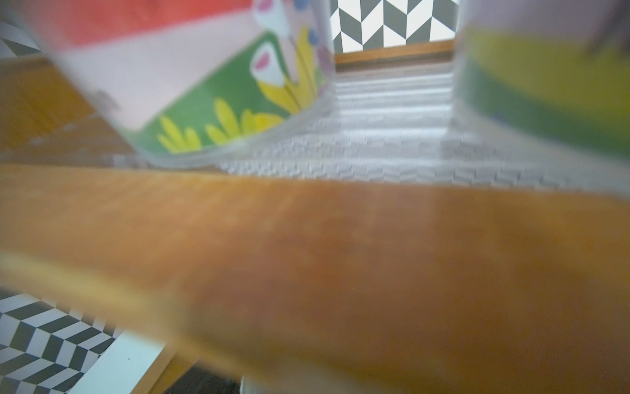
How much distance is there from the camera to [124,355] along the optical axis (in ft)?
1.07

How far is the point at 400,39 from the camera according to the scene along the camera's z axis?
0.833ft

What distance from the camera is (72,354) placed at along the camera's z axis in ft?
1.04

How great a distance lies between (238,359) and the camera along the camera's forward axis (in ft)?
0.12

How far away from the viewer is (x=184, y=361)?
0.15 metres

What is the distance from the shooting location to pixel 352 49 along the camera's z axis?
274 millimetres

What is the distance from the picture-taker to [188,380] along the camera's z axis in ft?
0.22

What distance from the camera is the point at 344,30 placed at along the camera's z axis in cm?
26.5

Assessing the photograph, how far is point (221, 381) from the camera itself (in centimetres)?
8.2
